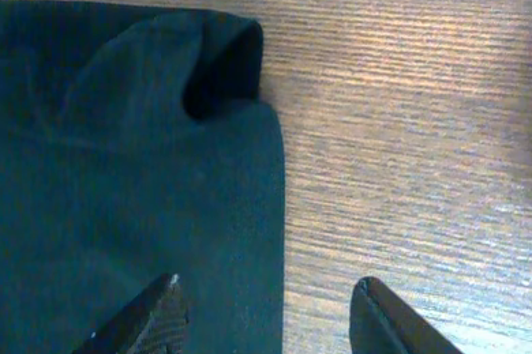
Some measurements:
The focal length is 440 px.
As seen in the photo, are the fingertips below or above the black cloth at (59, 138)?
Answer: below
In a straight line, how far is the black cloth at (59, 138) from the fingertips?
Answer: around 15.7 cm
